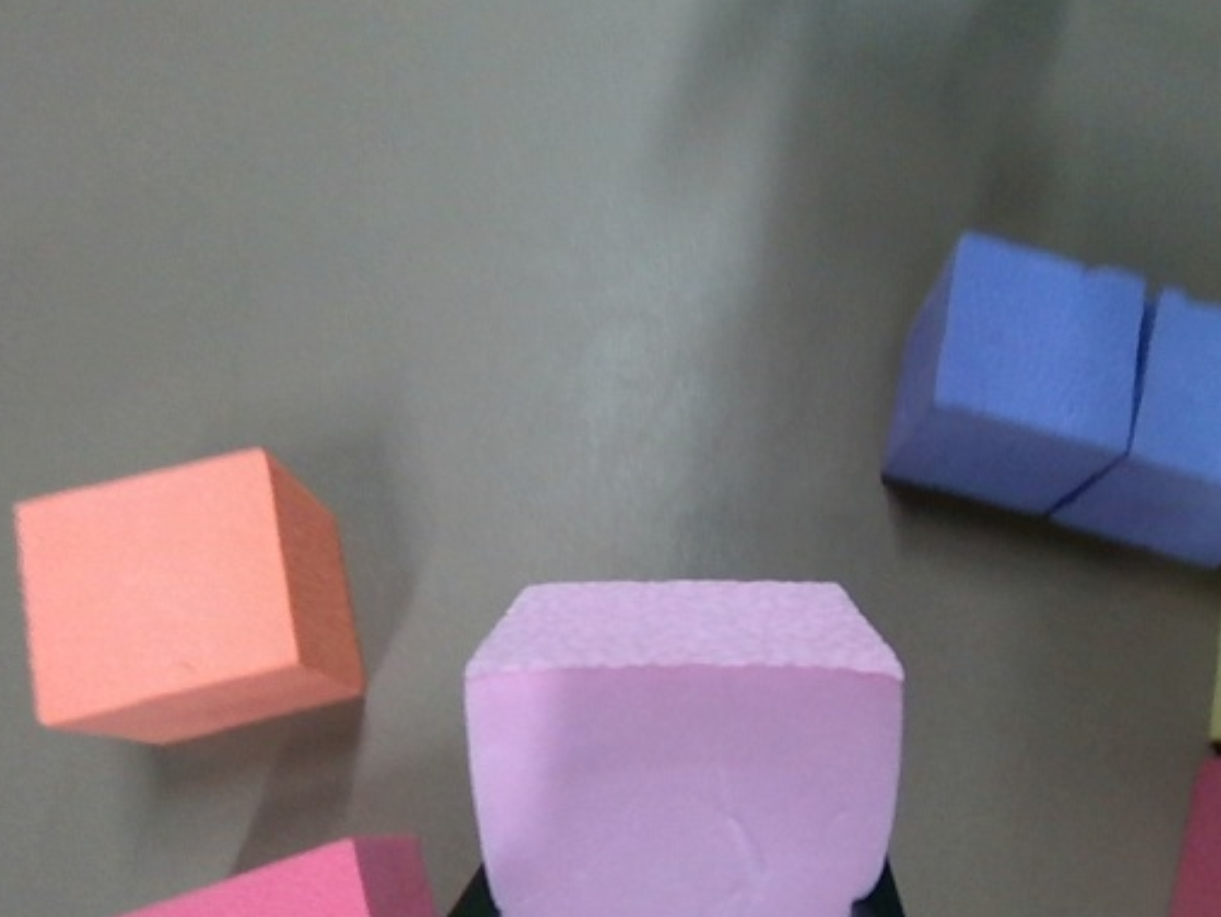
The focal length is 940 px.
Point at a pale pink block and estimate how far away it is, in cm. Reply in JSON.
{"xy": [684, 739], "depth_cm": 12.4}
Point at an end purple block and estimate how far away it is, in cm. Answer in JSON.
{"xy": [1021, 341], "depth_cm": 27.3}
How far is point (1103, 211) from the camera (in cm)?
36.1
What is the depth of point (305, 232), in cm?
32.9
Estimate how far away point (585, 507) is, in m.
0.312
